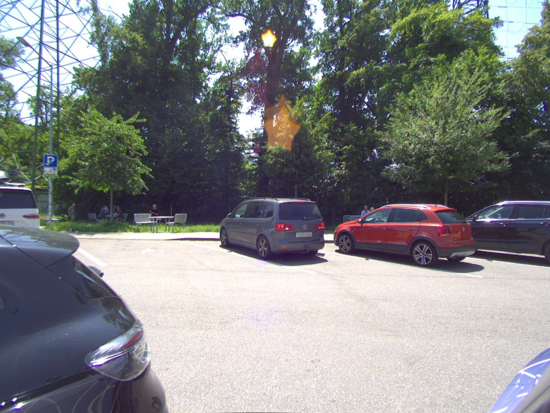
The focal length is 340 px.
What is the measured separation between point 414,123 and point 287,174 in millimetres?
7192

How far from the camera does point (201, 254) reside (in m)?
9.59

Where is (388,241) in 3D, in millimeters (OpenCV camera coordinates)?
(3022, 888, 9275)

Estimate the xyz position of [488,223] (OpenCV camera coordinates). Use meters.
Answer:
(6.03, 0.47, 10.01)

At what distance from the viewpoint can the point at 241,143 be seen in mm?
25933

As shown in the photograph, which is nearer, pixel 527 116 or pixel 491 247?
pixel 491 247

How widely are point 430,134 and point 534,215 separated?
7.66 m

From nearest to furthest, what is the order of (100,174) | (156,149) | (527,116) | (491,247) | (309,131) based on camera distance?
(491,247) < (100,174) < (309,131) < (527,116) < (156,149)

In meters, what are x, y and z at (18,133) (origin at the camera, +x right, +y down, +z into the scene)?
(-40.99, -11.16, 52.27)

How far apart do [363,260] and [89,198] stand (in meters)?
26.8

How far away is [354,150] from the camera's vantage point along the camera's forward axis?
2533cm

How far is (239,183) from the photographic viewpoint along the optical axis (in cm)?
2943

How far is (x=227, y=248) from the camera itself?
1099cm

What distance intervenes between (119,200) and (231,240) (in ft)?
73.2

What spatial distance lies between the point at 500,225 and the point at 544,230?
942mm

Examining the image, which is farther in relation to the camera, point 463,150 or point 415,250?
point 463,150

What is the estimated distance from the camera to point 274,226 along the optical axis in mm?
8912

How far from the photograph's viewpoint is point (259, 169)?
25.6 m

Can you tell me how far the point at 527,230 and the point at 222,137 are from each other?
67.8 ft

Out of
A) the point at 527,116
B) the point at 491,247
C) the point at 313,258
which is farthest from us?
the point at 527,116

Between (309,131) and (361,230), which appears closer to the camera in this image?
(361,230)

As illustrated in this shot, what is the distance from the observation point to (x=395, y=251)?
916 centimetres

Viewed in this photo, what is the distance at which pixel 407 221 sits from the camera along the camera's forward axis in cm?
902
